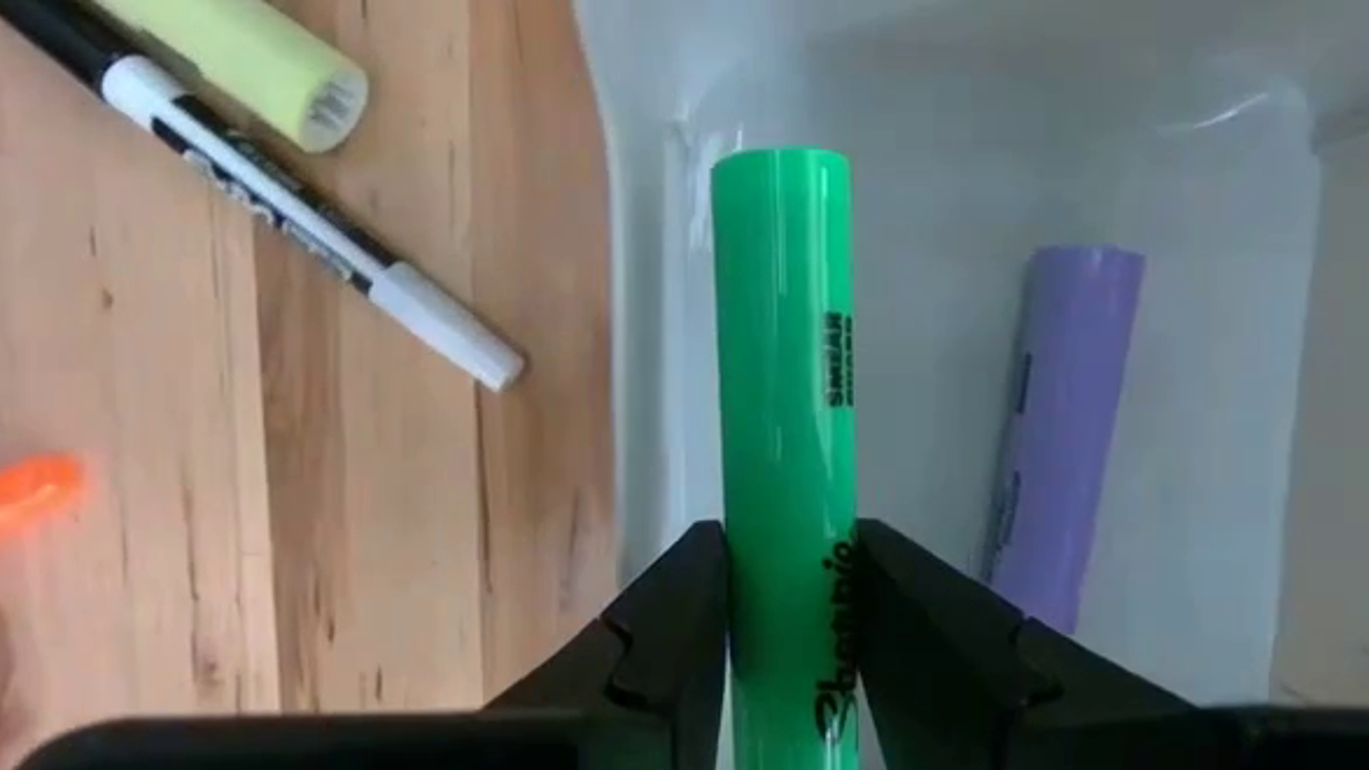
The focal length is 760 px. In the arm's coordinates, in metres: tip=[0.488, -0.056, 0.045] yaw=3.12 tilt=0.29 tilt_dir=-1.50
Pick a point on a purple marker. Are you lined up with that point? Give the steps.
Purple marker: pixel (1055, 444)
Where the gripper would land: (795, 549)
Offset right in the picture ≈ 0.049 m
Offset up in the picture ≈ 0.012 m
Picture right, in the arm's axes = (cos(yaw), sin(yaw)) = (cos(3.12), sin(3.12)) = (-1.000, 0.022)
Picture up, in the arm's axes = (-sin(yaw), cos(yaw)) = (-0.022, -1.000)
Move = offset right × picture right + offset up × picture up = 0.049 × (-1.000, 0.022) + 0.012 × (-0.022, -1.000) = (-0.049, -0.011) m
Goal = tip + move = (0.488, -0.056) + (-0.049, -0.011) = (0.439, -0.067) m
Distance to move = √((-0.049)² + (-0.011)²) = 0.050 m
Lined up (within 0.02 m)? 0.050 ≥ 0.02, so no
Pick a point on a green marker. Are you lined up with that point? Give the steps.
Green marker: pixel (784, 400)
Where the gripper would land: (795, 549)
Offset right in the picture ≈ -0.002 m
Offset up in the picture ≈ 0.022 m
Picture right, in the arm's axes = (cos(yaw), sin(yaw)) = (cos(3.12), sin(3.12)) = (-1.000, 0.022)
Picture up, in the arm's axes = (-sin(yaw), cos(yaw)) = (-0.022, -1.000)
Move = offset right × picture right + offset up × picture up = -0.002 × (-1.000, 0.022) + 0.022 × (-0.022, -1.000) = (0.002, -0.022) m
Goal = tip + move = (0.488, -0.056) + (0.002, -0.022) = (0.490, -0.078) m
Distance to move = √(0.002² + (-0.022)²) = 0.022 m
Lined up (within 0.02 m)? 0.022 ≥ 0.02, so no
